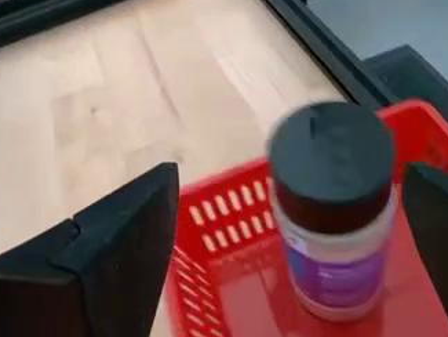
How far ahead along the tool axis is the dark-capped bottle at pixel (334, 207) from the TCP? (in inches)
That'd be 0.9in.
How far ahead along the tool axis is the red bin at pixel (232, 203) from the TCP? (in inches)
That'd be 4.0in.
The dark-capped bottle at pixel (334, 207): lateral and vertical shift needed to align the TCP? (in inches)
Approximately 0.7in to the right and 0.9in down.
